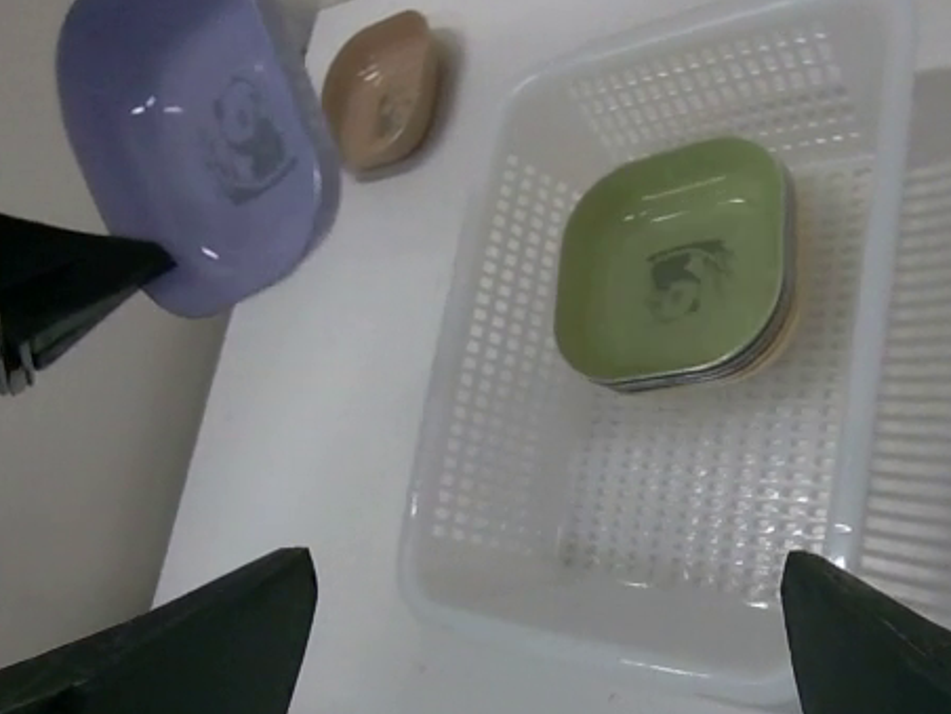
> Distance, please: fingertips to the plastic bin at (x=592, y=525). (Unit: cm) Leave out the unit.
38.5
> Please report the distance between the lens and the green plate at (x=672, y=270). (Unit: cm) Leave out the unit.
49.8
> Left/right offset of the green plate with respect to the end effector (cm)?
right 6.1
